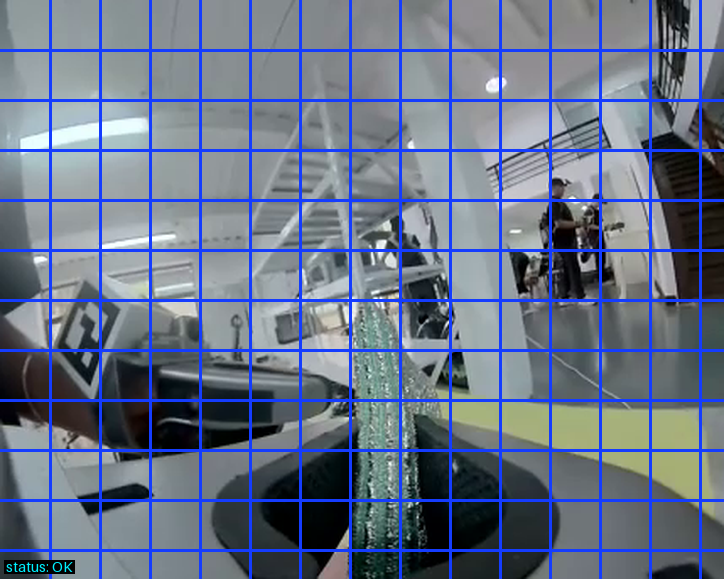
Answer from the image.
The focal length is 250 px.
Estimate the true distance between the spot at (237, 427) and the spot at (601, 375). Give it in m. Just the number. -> 1.698
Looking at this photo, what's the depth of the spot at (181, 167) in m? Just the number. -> 2.633
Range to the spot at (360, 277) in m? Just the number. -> 0.892
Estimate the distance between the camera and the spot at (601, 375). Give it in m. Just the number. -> 1.013
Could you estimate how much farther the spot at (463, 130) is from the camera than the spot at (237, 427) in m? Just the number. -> 0.894
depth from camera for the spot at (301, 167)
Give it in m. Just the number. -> 1.514
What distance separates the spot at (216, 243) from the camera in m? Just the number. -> 4.860
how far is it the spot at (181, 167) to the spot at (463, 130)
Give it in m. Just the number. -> 3.205
